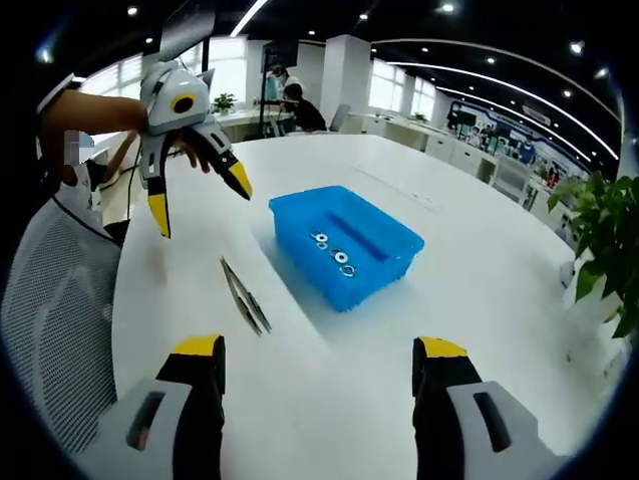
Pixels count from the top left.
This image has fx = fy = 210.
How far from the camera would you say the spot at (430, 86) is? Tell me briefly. About 4.55 m.
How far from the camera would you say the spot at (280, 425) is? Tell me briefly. About 0.11 m.
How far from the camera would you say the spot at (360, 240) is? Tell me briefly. About 0.30 m.
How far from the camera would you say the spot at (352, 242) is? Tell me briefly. About 0.29 m.
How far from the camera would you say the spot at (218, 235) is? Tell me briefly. About 0.29 m.
